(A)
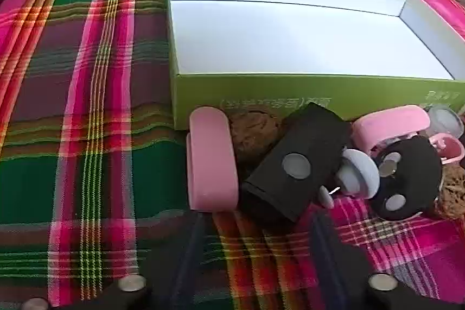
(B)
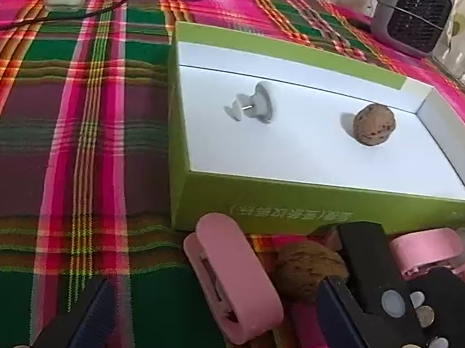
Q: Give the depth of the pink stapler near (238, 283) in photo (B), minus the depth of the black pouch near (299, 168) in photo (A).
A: -2 cm.
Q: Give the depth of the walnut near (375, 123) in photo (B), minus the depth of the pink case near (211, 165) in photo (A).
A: 9 cm.
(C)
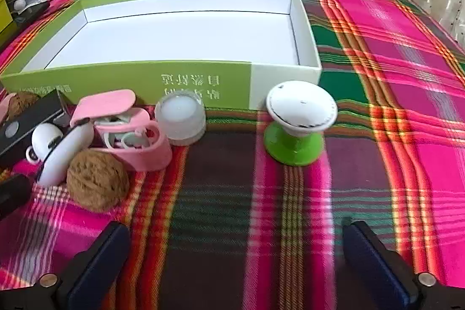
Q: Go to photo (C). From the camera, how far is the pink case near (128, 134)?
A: Approximately 13 cm.
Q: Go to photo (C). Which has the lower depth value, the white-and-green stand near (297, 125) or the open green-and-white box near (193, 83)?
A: The white-and-green stand.
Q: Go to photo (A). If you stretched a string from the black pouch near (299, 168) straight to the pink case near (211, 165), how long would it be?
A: Approximately 4 cm.
